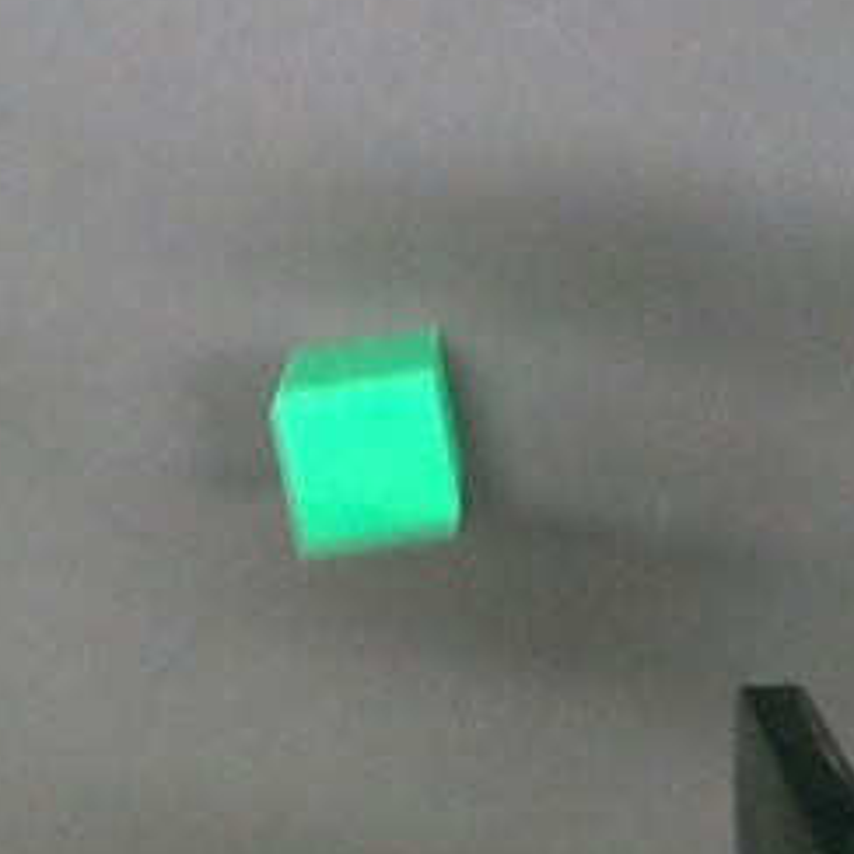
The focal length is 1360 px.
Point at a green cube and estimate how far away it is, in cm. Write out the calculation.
Pixel: (362, 407)
Opposite edges: (281, 458), (453, 432)
Apparent span = √((453 − 281)² + (458 − 432)²) = 174 px
Physical span ≈ 3.7 cm
Distance from the camera = focal length × physical span / apparent span = 1360 × 3.7 / 174 = 28.9 cm
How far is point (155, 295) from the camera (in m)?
0.31
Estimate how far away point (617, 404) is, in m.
0.32
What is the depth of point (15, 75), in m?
0.30
